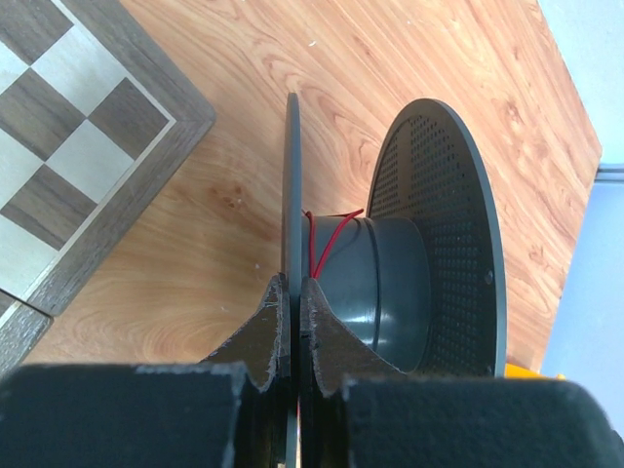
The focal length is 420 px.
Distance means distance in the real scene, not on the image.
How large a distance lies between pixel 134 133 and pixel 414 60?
29.1 centimetres

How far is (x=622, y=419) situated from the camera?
703mm

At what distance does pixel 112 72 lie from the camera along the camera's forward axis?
20.9 cm

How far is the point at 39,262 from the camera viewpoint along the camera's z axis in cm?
19.7

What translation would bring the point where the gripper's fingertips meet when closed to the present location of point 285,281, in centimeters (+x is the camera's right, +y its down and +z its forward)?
(-0.3, -0.3, -1.1)

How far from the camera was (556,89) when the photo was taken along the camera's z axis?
63.7cm

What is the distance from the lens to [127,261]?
0.249 meters

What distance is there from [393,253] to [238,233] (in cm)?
14.4

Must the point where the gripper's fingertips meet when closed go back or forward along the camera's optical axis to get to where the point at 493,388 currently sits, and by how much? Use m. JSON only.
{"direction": "back", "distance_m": 0.116}

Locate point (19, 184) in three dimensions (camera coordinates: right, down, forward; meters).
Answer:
(-0.134, -0.023, 0.188)

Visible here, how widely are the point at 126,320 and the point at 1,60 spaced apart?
150mm

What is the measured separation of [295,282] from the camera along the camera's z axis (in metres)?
0.124

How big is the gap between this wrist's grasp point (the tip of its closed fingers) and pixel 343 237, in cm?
4.7

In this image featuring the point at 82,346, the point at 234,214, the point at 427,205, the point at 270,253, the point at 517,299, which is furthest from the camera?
the point at 517,299

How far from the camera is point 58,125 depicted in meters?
0.196

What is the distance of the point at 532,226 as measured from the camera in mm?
638

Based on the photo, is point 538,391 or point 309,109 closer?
point 538,391

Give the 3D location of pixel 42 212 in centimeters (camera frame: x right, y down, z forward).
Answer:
(-12.8, -1.0, 19.5)

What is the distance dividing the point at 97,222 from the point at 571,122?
0.739 m

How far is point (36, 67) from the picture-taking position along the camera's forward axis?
187 mm

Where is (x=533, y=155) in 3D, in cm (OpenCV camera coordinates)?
(31.7, -11.2, 61.1)

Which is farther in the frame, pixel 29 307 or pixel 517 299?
pixel 517 299

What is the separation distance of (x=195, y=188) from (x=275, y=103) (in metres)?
0.088

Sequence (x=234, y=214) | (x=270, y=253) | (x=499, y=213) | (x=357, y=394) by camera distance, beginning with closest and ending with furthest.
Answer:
(x=357, y=394) < (x=234, y=214) < (x=270, y=253) < (x=499, y=213)

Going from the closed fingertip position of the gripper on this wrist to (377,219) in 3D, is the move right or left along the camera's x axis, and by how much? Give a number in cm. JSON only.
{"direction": "right", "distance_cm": 3.7}

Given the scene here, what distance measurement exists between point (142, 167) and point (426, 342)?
6.61 inches

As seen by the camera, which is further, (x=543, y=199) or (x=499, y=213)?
(x=543, y=199)
